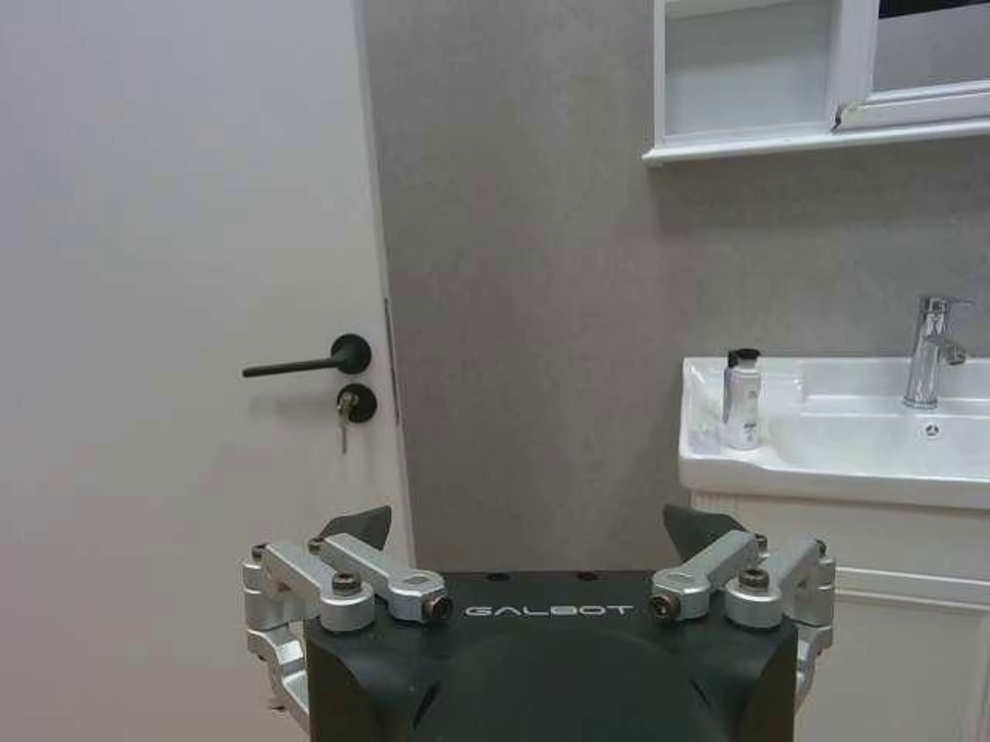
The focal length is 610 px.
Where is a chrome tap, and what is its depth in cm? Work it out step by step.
Pixel: (933, 343)
Endpoints: (929, 409), (948, 298)
Size in pixels = sqrt((948 - 929)^2 + (409 - 298)^2) = 113 px
Real size: about 18.8 cm
Depth = focal length * real size / size in pixels = 610 * 18.8 / 113 = 101.5 cm
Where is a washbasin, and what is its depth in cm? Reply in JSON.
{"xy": [840, 439], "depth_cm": 101.0}
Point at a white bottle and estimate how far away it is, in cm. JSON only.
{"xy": [740, 402], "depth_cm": 84.5}
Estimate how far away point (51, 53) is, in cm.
72.2
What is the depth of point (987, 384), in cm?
101.8
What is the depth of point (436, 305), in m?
1.295
